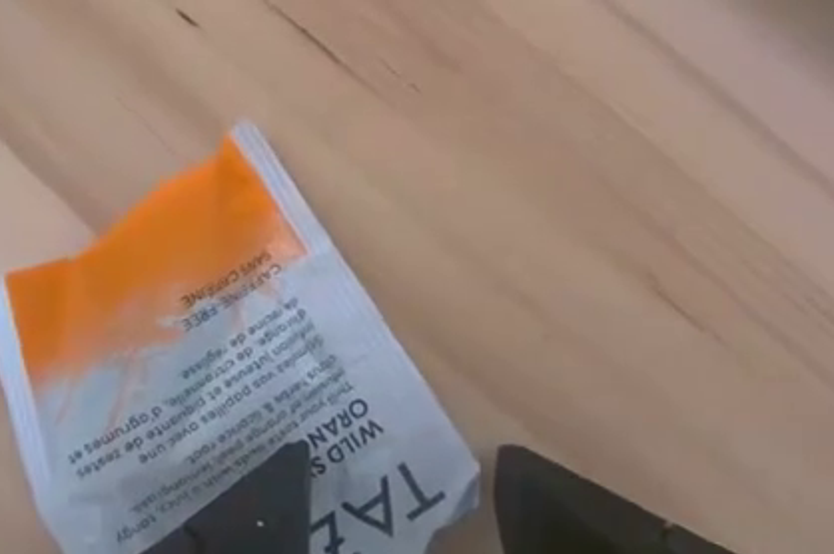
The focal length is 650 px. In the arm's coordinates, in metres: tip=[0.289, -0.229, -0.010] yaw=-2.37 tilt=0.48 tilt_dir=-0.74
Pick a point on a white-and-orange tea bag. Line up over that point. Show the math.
White-and-orange tea bag: at (198, 347)
Going straight down, the gripper lands at: (411, 472)
Gap right in the picture ≈ -0.037 m
Gap up in the picture ≈ 0.021 m
Picture right, in the arm's axes = (cos(yaw), sin(yaw)) = (cos(-2.37), sin(-2.37)) = (-0.717, -0.697)
Picture up, in the arm's axes = (-sin(yaw), cos(yaw)) = (0.697, -0.717)
Move = gap right × picture right + gap up × picture up = -0.037 × (-0.717, -0.697) + 0.021 × (0.697, -0.717) = (0.041, 0.011) m
Target = tip + move = (0.289, -0.229) + (0.041, 0.011) = (0.330, -0.218) m
Length of the move = √(0.041² + 0.011²) = 0.042 m
Lined up to begin with (within 0.02 m)? 0.042 ≥ 0.02, so no
